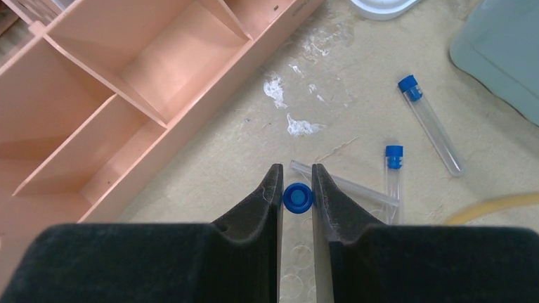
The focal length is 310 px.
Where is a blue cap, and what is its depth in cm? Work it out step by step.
Pixel: (297, 198)
Edge pixels: (297, 183), (297, 214)
Size in the image = 214 - 183 = 31 px
Physical size ~ 1.2 cm
Depth = focal length * physical size / size in the image = 310 * 1.2 / 31 = 12.0 cm
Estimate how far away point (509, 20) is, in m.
0.166
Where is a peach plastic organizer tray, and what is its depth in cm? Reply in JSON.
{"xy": [138, 71], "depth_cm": 21.0}
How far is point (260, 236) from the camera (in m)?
0.064
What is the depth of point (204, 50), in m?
0.214
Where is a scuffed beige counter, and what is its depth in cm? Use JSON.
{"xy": [336, 92], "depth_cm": 24.0}
